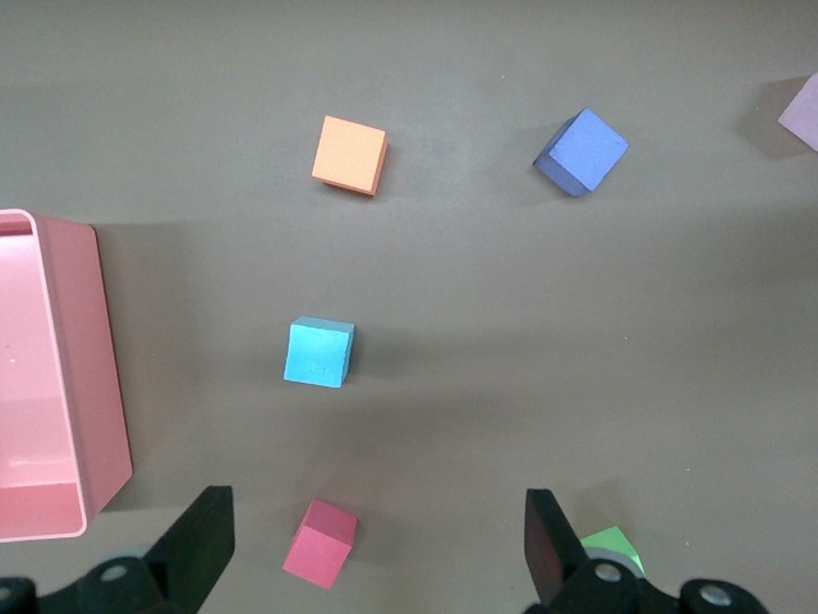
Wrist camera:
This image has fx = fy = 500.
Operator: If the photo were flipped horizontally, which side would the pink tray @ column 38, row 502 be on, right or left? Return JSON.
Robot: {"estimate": "right"}
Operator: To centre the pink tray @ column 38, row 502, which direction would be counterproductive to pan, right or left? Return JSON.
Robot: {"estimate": "right"}
